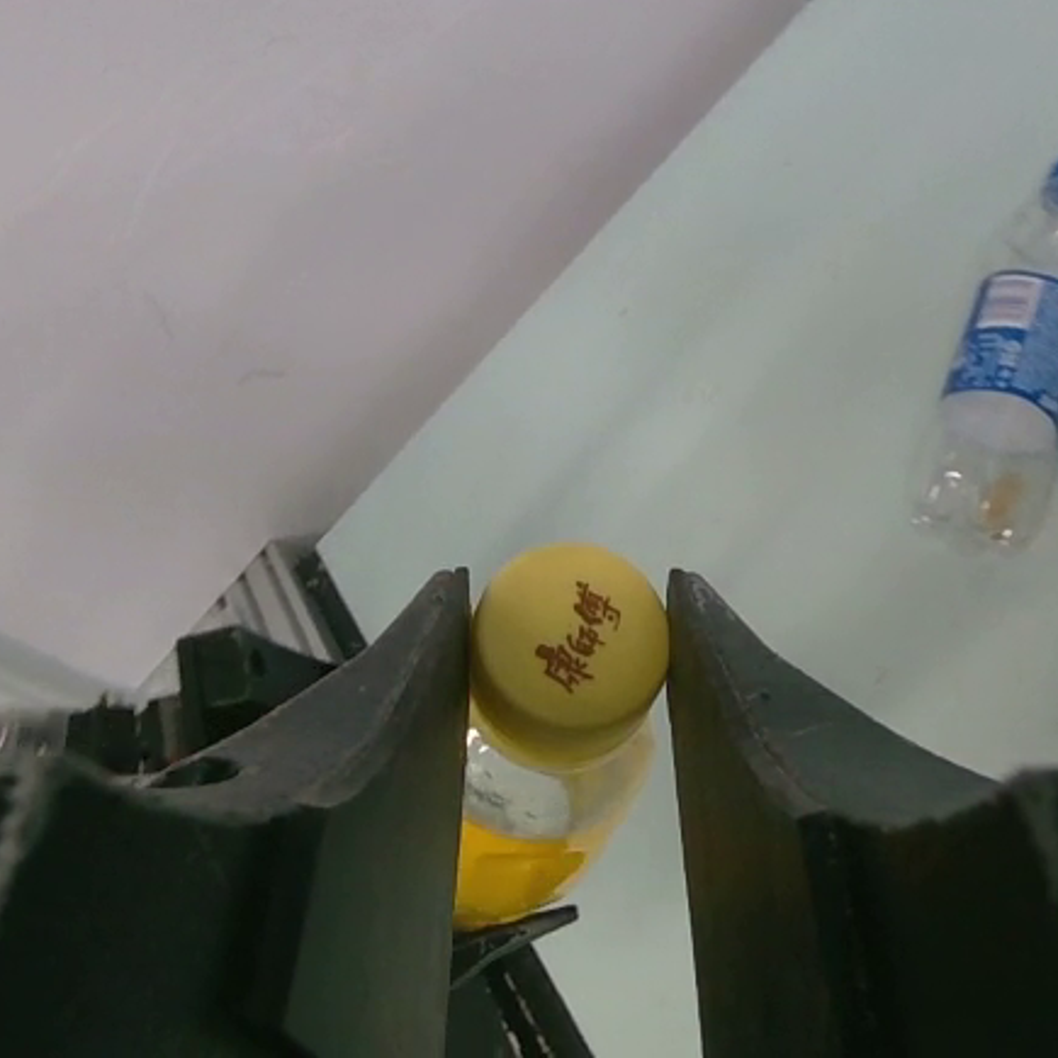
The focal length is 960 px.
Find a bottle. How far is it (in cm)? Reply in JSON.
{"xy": [988, 473], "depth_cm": 48.0}
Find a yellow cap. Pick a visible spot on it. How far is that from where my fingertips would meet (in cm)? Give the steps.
Where the fingertips would meet: at (572, 587), depth ≈ 14.9 cm
Yellow cap: at (572, 621), depth ≈ 13.7 cm
Forward = object depth - fingertip depth = 13.7 - 14.9 = -1.2 cm
Right of the fingertips ≈ 0.0 cm
Down from the fingertips ≈ 0.3 cm
Total distance = √(forward² + right² + down²) = √((-1.2)² + 0.0² + 0.3²) = 1.2 cm
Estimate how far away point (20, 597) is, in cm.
79.6
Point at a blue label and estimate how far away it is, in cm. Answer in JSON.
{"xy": [1032, 322], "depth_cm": 47.5}
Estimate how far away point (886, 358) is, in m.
0.584
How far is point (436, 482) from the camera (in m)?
0.791
